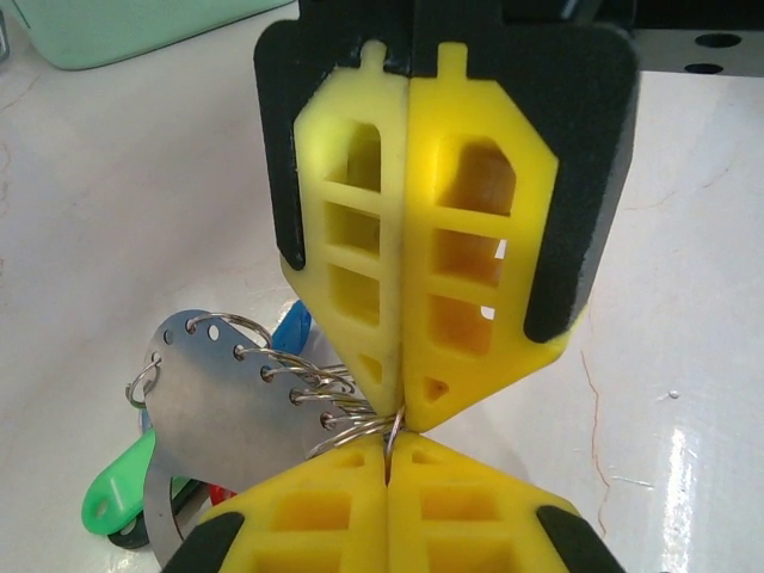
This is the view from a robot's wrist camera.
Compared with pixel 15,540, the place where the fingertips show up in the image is higher.
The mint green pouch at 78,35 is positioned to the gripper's left.
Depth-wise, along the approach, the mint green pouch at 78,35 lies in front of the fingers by 0.299 m.
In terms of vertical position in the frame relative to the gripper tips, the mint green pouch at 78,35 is further up.
